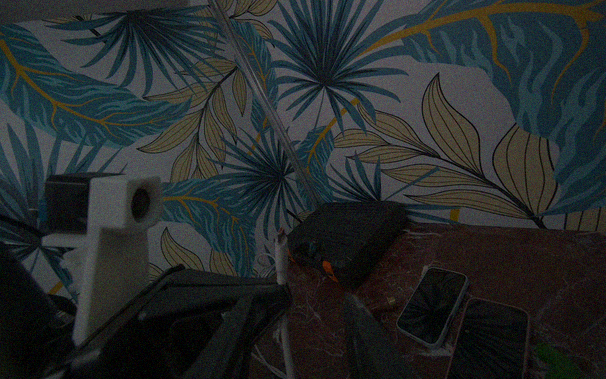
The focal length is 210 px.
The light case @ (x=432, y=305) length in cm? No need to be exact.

15

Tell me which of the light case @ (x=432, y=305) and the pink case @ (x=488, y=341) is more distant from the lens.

light case

